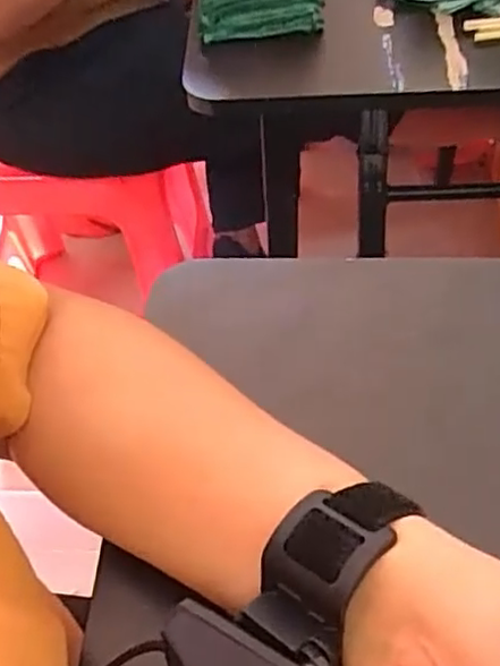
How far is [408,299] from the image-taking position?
0.427 m

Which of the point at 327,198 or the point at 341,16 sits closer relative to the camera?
the point at 341,16

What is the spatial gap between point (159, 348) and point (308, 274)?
5.76 inches

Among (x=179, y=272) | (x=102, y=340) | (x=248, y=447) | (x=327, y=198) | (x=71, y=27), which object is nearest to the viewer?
(x=248, y=447)

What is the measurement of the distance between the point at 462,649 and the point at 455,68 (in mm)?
483

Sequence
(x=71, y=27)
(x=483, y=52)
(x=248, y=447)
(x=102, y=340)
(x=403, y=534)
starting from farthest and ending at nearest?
(x=71, y=27), (x=483, y=52), (x=102, y=340), (x=248, y=447), (x=403, y=534)

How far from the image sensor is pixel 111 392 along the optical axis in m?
0.298

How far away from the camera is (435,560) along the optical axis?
228 millimetres

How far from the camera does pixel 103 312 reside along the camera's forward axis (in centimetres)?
34.8

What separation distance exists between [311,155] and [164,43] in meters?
0.746

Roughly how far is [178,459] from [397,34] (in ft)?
1.560

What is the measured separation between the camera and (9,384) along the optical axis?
0.306 meters

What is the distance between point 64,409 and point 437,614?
168 mm

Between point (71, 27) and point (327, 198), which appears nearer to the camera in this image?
point (71, 27)

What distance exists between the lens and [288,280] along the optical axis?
443mm

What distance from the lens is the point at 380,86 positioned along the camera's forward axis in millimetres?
554

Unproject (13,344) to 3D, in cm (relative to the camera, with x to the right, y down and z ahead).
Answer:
(-10.0, 0.5, 30.5)

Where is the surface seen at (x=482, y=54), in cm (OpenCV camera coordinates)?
(18.4, -22.1, 57.7)

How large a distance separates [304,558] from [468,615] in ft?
0.176

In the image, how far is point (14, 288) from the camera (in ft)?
1.020

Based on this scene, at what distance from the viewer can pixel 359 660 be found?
9.01 inches

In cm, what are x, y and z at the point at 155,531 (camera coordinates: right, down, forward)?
(-3.8, 7.9, 28.9)
